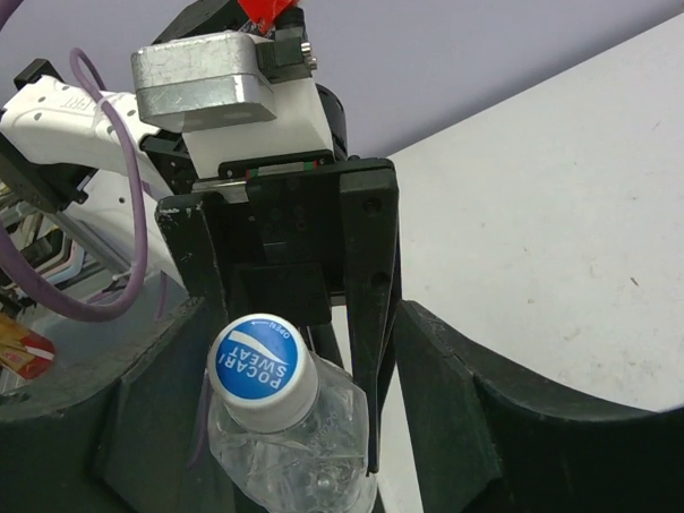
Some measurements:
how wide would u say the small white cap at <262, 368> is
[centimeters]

2.8 cm

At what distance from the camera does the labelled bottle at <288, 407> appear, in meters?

0.143 m

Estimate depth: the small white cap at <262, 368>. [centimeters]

14.2 cm

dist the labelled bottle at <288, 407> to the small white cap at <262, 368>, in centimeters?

1.4 cm

